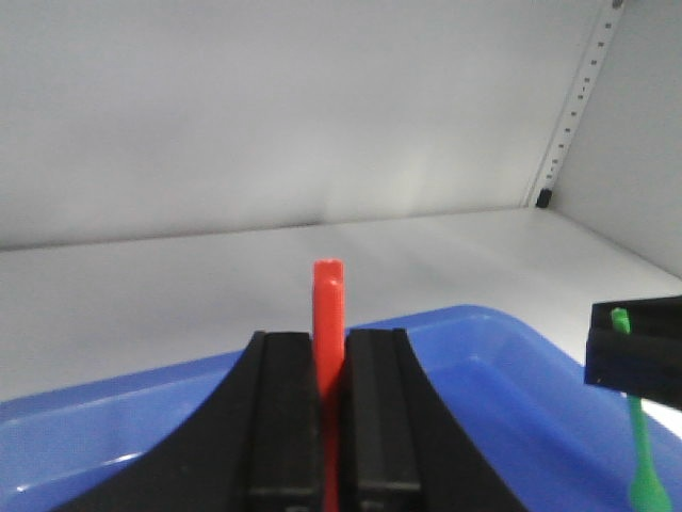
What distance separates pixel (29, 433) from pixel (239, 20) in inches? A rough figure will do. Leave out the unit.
11

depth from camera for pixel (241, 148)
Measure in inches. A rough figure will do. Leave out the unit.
17

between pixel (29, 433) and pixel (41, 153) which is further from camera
pixel (41, 153)

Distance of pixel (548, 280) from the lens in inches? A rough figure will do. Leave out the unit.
19

